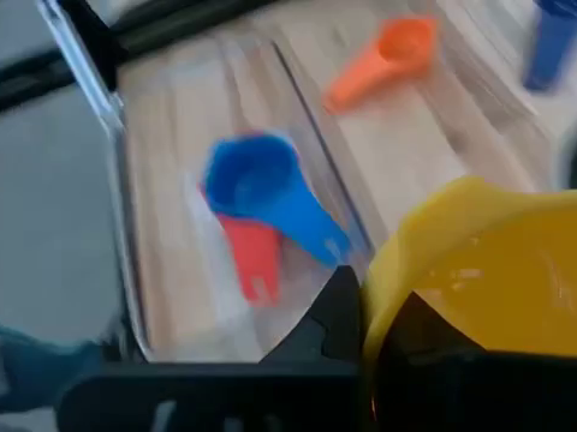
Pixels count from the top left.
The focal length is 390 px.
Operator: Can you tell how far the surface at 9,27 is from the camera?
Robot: Approximately 220.8 centimetres
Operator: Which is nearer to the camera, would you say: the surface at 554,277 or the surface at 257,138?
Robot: The surface at 554,277
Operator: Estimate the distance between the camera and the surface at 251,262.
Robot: Approximately 33.8 centimetres
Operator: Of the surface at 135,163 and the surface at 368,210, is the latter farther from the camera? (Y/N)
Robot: N
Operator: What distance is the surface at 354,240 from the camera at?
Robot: Approximately 34.5 centimetres
